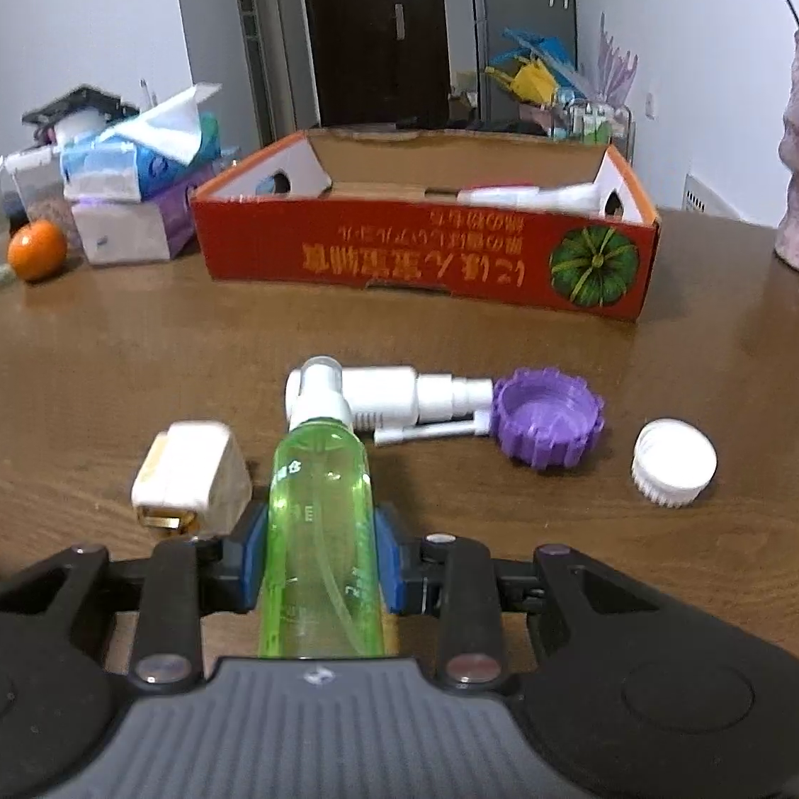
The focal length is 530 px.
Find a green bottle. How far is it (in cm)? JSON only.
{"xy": [321, 605], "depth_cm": 11.2}
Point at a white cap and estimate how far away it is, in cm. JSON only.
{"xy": [675, 458], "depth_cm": 19.6}
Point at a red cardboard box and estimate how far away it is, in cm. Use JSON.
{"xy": [364, 209], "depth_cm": 32.7}
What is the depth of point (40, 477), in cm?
25.7
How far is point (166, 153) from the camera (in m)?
0.415
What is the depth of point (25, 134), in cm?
260.2
